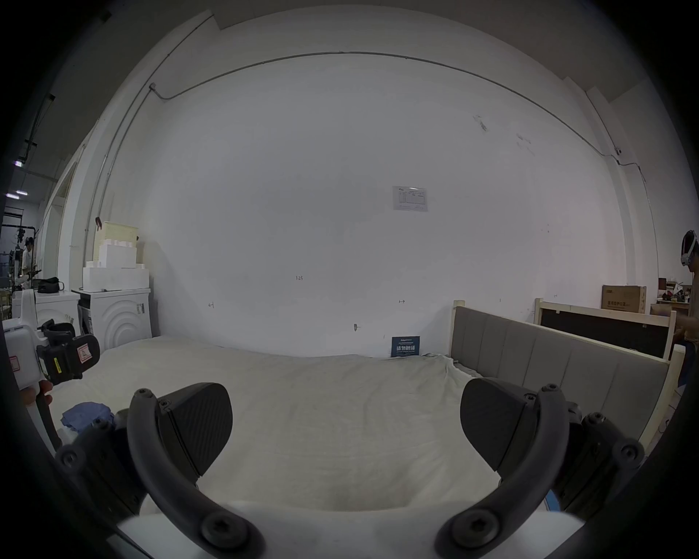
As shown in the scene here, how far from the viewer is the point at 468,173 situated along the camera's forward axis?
120.2 centimetres

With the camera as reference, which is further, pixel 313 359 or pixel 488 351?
pixel 313 359

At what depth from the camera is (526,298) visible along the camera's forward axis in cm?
120.9

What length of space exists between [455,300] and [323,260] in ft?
2.717

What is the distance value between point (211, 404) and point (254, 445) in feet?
1.848

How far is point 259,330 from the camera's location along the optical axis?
1.205 meters

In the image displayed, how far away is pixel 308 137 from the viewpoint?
1201 millimetres

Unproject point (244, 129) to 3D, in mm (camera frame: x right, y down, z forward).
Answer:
(-826, -1184, 1199)

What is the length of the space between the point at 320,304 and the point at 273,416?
723 millimetres

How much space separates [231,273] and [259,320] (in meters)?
0.359

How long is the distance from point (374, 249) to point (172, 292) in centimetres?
153.6

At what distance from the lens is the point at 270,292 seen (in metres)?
1.209

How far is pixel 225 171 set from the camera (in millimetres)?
1206

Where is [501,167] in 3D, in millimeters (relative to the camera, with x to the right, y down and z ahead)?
(1206, -901, 1199)

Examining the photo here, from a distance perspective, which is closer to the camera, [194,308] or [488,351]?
[488,351]

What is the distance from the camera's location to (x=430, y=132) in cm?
119.7

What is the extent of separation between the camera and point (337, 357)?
113.7cm

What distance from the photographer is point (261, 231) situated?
1.211 m

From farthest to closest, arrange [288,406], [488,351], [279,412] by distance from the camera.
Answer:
[488,351]
[288,406]
[279,412]

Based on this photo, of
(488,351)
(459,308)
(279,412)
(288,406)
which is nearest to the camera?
(279,412)

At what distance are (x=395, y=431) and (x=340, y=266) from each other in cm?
90.6

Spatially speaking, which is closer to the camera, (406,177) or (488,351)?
(488,351)

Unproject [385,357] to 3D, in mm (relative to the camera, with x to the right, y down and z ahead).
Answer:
(209, 455, 1145)
